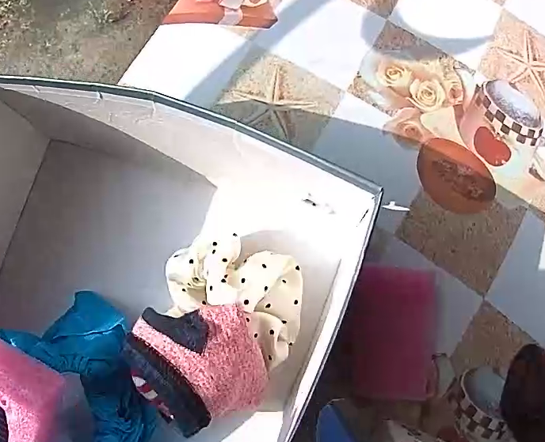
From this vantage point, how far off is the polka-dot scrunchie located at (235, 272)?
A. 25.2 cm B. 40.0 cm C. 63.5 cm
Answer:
A. 25.2 cm
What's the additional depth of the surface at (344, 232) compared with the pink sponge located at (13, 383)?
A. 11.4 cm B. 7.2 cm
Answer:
B. 7.2 cm
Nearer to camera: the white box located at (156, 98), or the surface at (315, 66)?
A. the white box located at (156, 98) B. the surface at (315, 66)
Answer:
A. the white box located at (156, 98)
